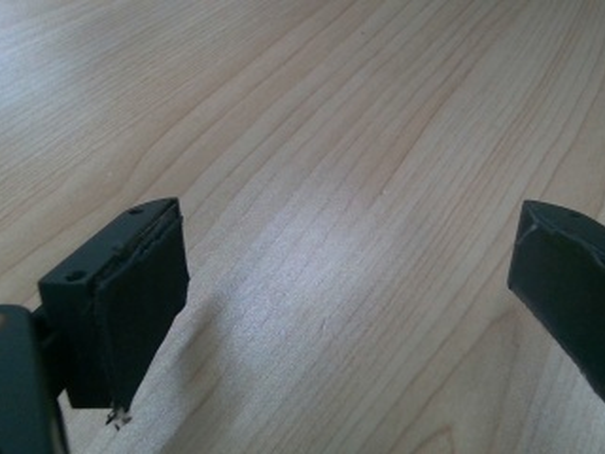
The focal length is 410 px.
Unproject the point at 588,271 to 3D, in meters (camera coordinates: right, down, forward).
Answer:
(0.054, 0.008, 0.074)

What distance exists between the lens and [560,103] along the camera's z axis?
0.527ft

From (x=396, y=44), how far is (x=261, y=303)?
0.127 m

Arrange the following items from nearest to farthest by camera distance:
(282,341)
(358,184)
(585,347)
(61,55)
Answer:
(585,347) → (282,341) → (358,184) → (61,55)

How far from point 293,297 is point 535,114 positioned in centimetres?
12.1

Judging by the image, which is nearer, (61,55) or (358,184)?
(358,184)

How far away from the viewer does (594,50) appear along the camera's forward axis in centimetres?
17.7

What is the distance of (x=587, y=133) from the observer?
153mm

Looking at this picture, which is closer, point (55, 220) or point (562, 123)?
point (55, 220)

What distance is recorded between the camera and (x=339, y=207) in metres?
0.136

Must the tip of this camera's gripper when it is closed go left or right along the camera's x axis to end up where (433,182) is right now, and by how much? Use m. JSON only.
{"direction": "right", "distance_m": 0.030}

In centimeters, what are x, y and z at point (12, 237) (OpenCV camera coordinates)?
(-8.9, 0.3, 13.0)

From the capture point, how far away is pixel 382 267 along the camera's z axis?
126 mm

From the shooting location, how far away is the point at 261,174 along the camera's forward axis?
0.143m

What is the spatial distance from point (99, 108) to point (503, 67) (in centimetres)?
16.4

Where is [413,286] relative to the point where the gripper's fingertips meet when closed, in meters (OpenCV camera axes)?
(0.018, 0.016, 0.012)

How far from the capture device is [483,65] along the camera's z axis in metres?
0.171

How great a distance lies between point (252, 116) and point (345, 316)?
0.272 feet

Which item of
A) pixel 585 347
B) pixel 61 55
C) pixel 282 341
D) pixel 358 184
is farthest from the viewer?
pixel 61 55

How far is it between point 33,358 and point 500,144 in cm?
15.2

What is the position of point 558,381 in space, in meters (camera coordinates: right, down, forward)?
(0.071, 0.043, 0.110)

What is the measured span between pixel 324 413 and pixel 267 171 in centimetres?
7.9

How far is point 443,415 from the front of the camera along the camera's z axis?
4.18 inches

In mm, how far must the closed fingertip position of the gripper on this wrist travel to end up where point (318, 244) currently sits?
22

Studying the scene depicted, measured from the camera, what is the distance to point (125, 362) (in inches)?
2.95

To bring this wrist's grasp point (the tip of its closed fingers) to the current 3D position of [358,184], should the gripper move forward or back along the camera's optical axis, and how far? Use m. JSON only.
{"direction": "forward", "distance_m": 0.030}

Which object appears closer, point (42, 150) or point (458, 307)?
point (458, 307)
